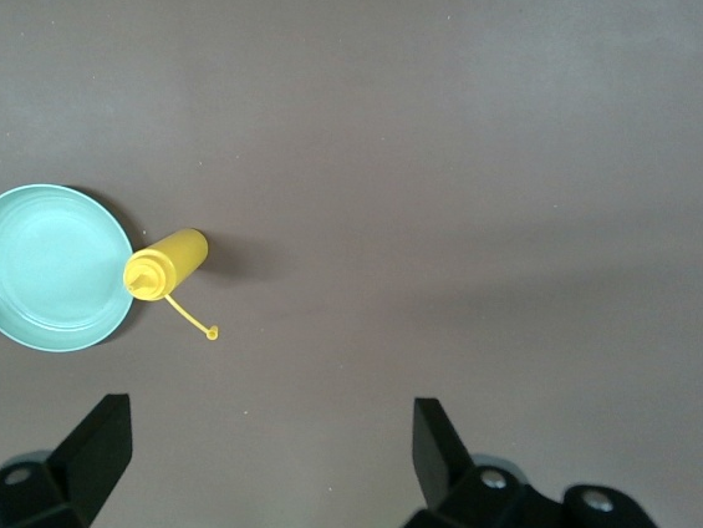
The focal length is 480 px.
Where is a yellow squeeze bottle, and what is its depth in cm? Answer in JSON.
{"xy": [157, 268], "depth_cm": 41.8}
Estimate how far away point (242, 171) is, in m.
0.549
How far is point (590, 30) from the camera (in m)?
0.517
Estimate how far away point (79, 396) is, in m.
0.603
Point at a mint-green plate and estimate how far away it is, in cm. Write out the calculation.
Pixel: (46, 249)
Edges: (47, 184), (47, 350)
Span in the image = 350 - 184 = 166 px
True span: about 19.7 cm
Depth = focal length * true span / span in the image = 480 * 19.7 / 166 = 57.0 cm
